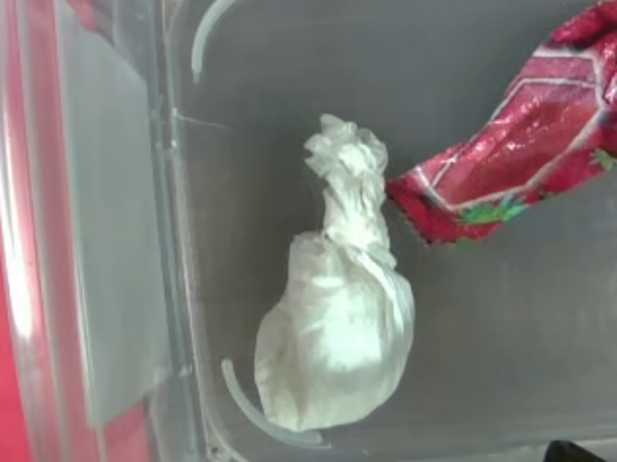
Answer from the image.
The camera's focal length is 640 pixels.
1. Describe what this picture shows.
A twisted white bundle and a shiny red wrapper with green details lie in a clear plastic container.
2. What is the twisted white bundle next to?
It is next to a shiny red wrapper.
3. What's the distance between pixel (531,6) and the white tissue near (335,306), in m? Just the number.
0.118
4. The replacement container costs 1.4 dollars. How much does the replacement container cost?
The replacement container costs 1.4 dollars.
5. What distance is pixel (567,92) from the camera at, in m? Just the number.
0.193
